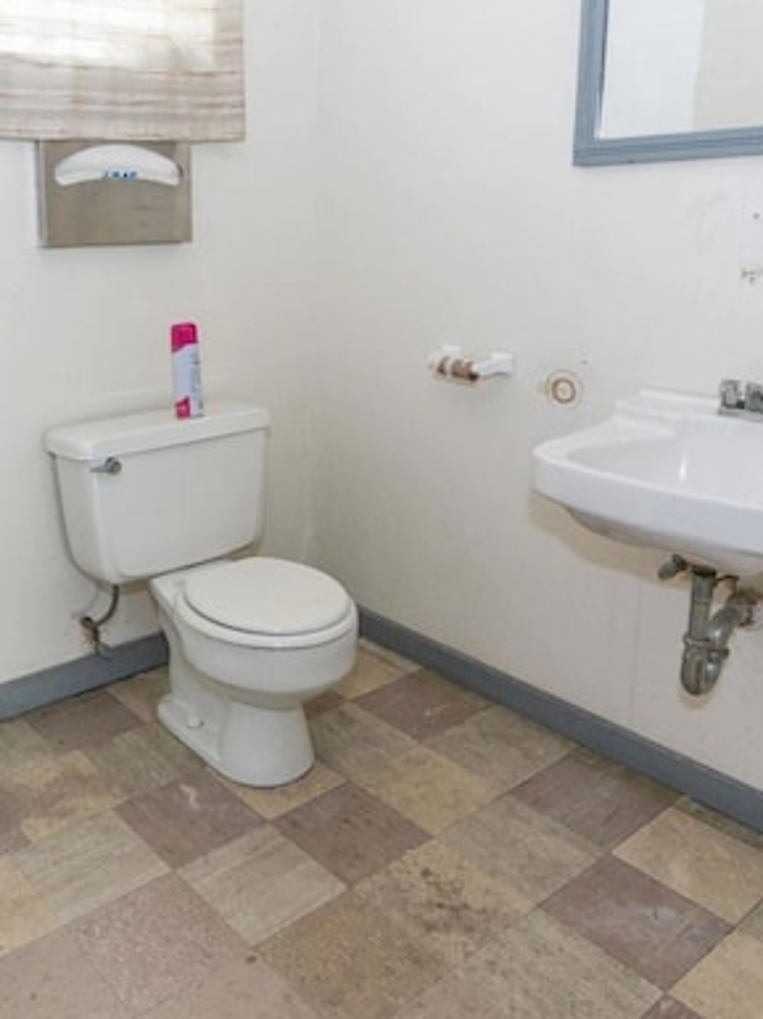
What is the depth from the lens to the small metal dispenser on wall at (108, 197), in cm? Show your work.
Opposite edges: (35, 194), (192, 194)
True span across the line of sight ~ 34.6 cm
Span in the image = 192 - 35 = 157 px
Focal length ~ 910 px
Depth = focal length * true span / span in the image = 910 * 34.6 / 157 = 200.5 cm
